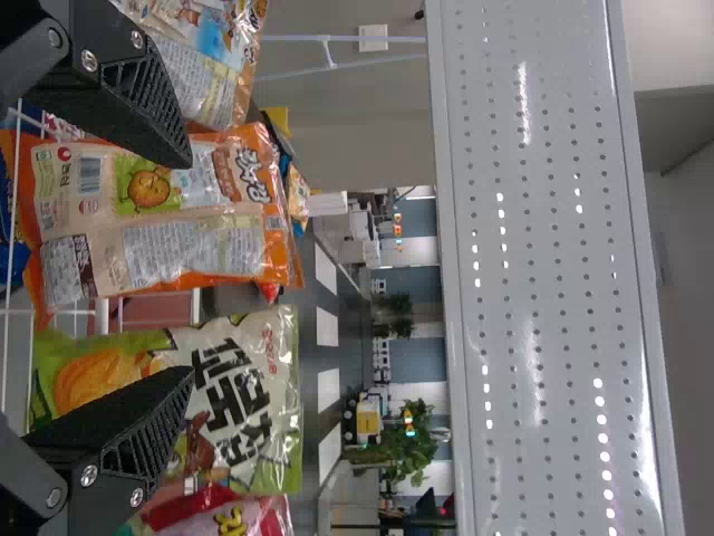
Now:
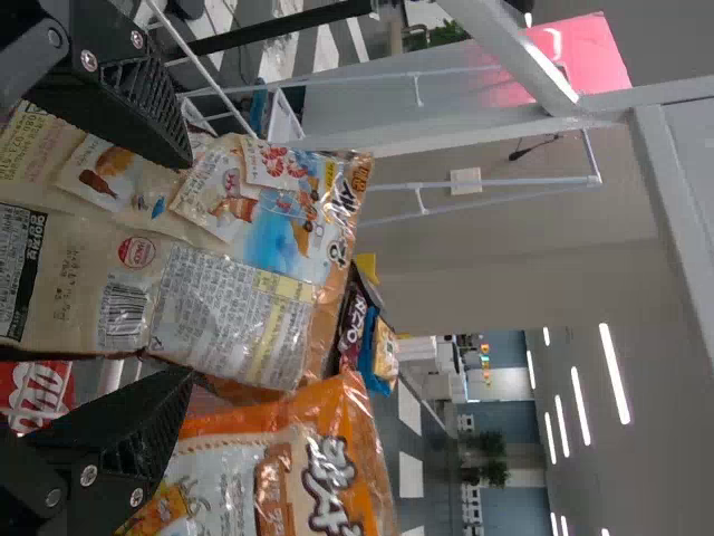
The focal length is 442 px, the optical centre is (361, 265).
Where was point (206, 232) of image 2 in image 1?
[173, 29]
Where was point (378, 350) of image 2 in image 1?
[290, 192]
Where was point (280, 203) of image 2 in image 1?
[213, 16]
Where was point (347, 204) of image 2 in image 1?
[253, 23]
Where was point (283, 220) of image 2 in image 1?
[216, 27]
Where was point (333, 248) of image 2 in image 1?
[246, 50]
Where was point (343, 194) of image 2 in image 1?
[250, 16]
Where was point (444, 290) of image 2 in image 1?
[352, 146]
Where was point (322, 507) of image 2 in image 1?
[246, 173]
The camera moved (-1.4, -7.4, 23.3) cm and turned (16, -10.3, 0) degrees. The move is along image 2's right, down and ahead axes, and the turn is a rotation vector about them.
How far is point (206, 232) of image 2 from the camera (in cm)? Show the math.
Match in image 1: (173, 29)
Lens distortion: small
Without the rotation = (173, 29) rotated by (-16, 10.3, 0) degrees = (274, 178)
Shift in x = 274 − 206 = 68 px
Pixels from centre = 274 − 361 = -87 px
Depth = (focal length × move right − pixels from centre × move ahead) / shift = (442 × (-1.4) − (-87) × 23.3) / 68 = (-618.8 − (-2027.1)) / 68 = 1408.3 / 68 = 20.7 cm
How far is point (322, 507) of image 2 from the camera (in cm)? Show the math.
Match in image 1: (246, 173)
Lens distortion: small
Without the rotation = (246, 173) rotated by (-16, 10.3, 0) degrees = (330, 299)
Shift in y = 299 − 507 = -208 px
Pixels from centre = 299 − 265 = 34 px
Depth = (focal length × move down − pixels from centre × move ahead) / shift = (442 × (-7.4) − 34 × 23.3) / (-208) = (-3270.8 − 792.2) / (-208) = -4063 / (-208) = 19.5 cm
